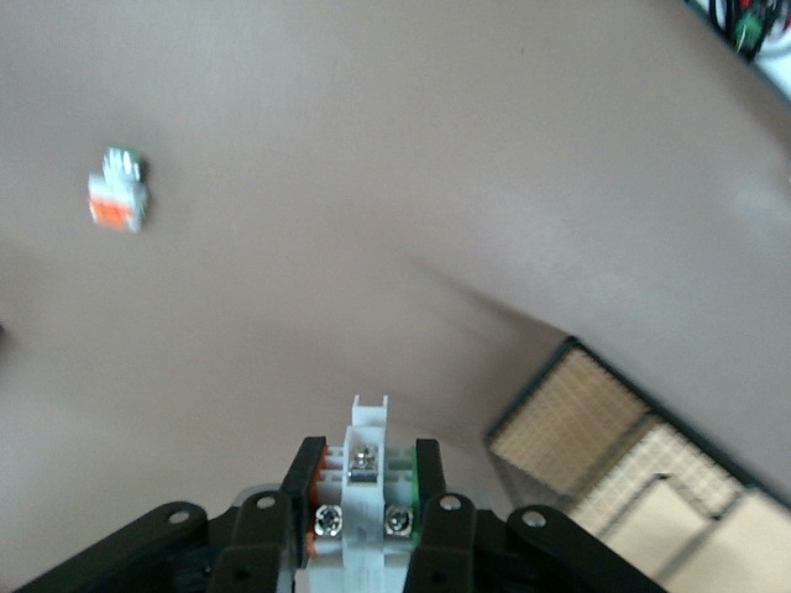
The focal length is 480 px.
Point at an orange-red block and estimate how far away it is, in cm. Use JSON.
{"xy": [118, 204], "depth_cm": 41.2}
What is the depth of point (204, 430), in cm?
51.8
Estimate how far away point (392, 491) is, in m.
0.129
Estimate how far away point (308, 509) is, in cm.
13.0
